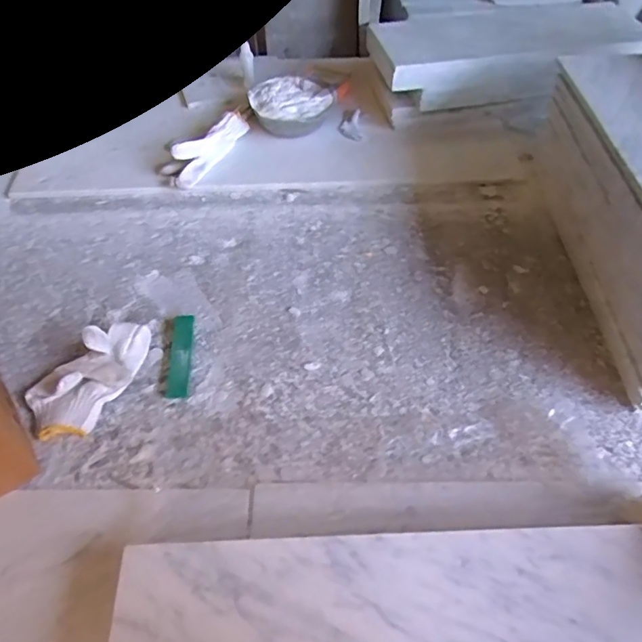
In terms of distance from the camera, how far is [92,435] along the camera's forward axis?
1.898 feet

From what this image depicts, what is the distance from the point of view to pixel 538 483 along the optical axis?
0.555 metres

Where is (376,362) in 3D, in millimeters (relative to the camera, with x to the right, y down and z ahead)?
(67, 50, 648)

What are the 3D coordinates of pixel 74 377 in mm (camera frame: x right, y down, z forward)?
(-269, 62, 586)

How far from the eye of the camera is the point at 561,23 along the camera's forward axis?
0.980 meters

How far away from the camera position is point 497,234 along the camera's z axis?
31.05 inches

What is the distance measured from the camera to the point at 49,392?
59.5 cm

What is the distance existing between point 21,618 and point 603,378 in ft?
2.154

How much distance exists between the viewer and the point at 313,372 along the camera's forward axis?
2.094 ft

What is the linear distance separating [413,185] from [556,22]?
0.451 m

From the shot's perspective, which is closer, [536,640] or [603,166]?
[536,640]

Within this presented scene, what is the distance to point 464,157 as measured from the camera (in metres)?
0.914

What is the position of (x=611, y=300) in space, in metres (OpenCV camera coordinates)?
(0.353, -0.025, 0.652)

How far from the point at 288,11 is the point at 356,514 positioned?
183.8 cm

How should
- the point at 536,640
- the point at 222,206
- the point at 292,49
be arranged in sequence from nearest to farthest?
the point at 536,640
the point at 222,206
the point at 292,49

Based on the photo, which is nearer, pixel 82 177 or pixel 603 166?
pixel 603 166

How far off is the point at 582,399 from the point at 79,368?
1.883ft

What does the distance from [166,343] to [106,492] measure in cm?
19.4

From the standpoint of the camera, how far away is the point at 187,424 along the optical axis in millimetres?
593

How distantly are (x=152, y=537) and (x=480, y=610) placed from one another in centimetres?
29.6

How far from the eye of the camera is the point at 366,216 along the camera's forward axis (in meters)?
0.811

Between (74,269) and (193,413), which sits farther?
(74,269)

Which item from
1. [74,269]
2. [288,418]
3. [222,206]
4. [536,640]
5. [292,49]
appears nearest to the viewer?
[536,640]
